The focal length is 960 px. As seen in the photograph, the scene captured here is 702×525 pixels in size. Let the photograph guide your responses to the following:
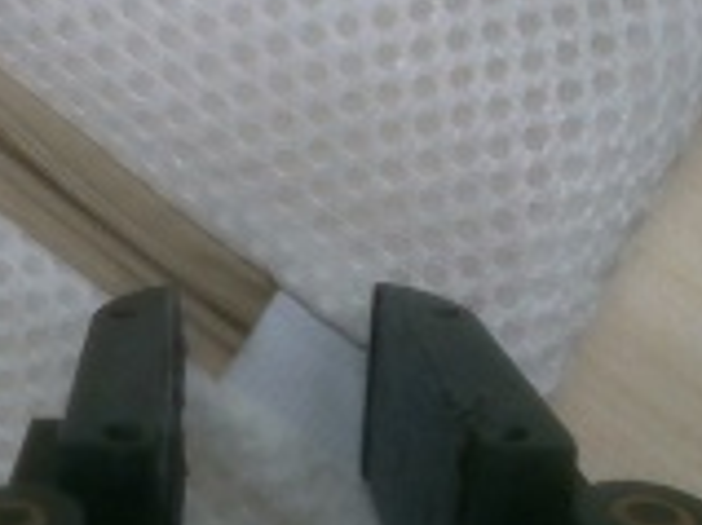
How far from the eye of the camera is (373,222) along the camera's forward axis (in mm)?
109

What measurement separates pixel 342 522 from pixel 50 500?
1.48 inches

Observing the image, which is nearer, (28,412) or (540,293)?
(28,412)

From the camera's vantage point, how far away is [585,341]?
0.398ft

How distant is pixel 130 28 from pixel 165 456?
0.065m

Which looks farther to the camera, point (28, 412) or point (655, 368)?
point (655, 368)

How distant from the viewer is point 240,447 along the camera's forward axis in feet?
0.311

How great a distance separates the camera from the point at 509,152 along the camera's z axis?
0.117m

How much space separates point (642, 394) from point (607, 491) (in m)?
0.053

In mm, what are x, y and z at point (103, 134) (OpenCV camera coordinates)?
(-31, -16, 118)

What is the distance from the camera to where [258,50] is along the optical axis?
0.117 metres

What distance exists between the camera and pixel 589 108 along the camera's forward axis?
11.9 cm

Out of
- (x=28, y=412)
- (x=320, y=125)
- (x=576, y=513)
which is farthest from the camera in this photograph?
(x=320, y=125)

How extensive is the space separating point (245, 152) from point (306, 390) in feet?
0.111

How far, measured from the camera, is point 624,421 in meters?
0.120

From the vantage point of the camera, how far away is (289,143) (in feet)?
0.382

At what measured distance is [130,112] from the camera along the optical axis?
117 mm

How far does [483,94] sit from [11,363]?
6.3cm

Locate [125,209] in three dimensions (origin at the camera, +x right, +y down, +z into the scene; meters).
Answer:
(-0.027, -0.006, 0.114)

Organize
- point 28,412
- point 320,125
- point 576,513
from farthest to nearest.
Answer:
point 320,125, point 28,412, point 576,513

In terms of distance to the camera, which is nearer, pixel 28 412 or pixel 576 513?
pixel 576 513

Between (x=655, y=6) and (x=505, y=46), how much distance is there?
1.8cm

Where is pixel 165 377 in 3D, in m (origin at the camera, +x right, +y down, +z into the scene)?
(-0.015, 0.009, 0.078)
